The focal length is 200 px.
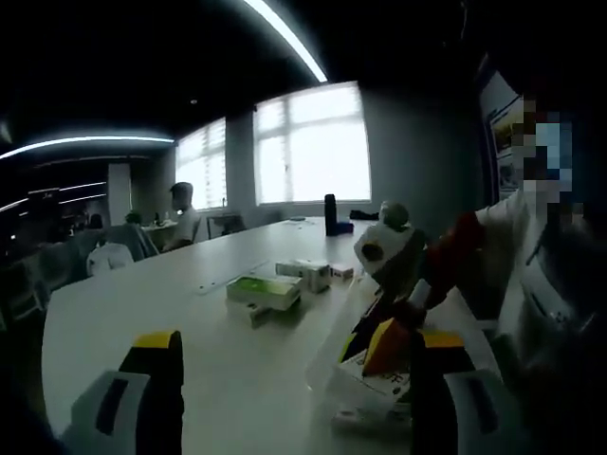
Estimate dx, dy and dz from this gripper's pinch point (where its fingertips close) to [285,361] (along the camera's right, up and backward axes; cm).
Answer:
(-1.8, -10.9, -10.8)

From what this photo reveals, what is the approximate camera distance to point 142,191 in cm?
455.9

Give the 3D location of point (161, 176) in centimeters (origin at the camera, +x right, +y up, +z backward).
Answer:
(-361.6, 166.6, -410.9)

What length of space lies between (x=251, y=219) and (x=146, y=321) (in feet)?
9.955

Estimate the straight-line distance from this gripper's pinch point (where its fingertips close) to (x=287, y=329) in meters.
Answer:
0.205

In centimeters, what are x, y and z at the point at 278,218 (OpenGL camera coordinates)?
(-34.8, 34.1, -302.8)

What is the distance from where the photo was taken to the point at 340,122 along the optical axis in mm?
2368

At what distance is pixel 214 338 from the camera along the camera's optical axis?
0.901 ft

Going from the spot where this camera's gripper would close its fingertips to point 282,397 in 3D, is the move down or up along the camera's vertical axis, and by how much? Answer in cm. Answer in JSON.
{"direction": "down", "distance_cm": 12.2}

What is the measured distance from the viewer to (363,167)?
238.3cm

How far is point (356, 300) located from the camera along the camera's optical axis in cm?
38.5

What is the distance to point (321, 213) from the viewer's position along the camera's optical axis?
2.746m

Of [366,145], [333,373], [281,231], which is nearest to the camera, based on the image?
[333,373]

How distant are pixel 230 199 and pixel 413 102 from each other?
3241 mm

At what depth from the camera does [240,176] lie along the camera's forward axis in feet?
10.396

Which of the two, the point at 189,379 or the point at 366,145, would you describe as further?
the point at 366,145

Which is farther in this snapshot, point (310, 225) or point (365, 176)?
point (365, 176)

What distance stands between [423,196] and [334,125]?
1.502 meters

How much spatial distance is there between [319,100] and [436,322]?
3049mm

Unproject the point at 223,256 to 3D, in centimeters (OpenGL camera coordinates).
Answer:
(-31.6, -6.2, -77.5)

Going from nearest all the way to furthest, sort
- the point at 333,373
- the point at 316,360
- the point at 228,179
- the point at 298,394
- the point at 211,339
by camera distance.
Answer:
the point at 298,394
the point at 333,373
the point at 316,360
the point at 211,339
the point at 228,179

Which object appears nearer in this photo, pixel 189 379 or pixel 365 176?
pixel 189 379

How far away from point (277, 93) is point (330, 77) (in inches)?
35.14

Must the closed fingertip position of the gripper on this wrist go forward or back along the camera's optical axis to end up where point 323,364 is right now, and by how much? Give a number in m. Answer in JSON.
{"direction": "forward", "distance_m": 0.100}

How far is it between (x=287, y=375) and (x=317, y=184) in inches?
105.87

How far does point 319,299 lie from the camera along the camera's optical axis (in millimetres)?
404

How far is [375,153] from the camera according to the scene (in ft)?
7.381
